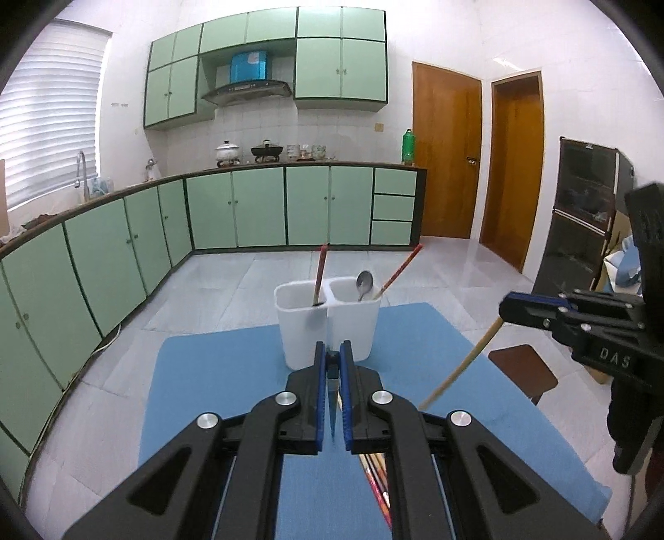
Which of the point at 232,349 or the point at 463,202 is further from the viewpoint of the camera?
the point at 463,202

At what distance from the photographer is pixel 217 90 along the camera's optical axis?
60.93 inches

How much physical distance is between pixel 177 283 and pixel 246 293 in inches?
24.50

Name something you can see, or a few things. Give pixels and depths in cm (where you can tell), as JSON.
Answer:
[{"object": "spoon", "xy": [364, 285], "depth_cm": 39.3}, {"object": "pale wooden chopstick", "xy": [461, 366]}, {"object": "red chopstick", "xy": [319, 273]}, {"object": "white two-cup holder", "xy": [327, 327], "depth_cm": 35.5}, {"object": "blue mat", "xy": [216, 374], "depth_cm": 36.3}]

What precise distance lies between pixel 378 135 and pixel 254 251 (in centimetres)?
166.8

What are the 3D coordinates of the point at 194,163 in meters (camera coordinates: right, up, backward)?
(-1.457, 1.267, -2.212)

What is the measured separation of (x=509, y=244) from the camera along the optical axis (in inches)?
86.92

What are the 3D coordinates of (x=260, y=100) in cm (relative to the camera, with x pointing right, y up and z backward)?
(-70.1, 180.1, -197.5)

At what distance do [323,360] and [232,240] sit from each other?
7.414ft

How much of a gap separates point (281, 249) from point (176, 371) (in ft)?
6.321

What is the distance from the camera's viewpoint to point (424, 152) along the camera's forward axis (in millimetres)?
2294

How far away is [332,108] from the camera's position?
202.4 centimetres

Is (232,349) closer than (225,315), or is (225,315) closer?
(232,349)

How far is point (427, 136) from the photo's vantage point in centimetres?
221.1

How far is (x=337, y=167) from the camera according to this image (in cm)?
188.9

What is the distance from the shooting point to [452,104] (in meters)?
2.016

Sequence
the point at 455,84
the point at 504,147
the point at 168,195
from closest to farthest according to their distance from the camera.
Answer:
the point at 168,195 → the point at 455,84 → the point at 504,147

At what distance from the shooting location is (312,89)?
5.357ft
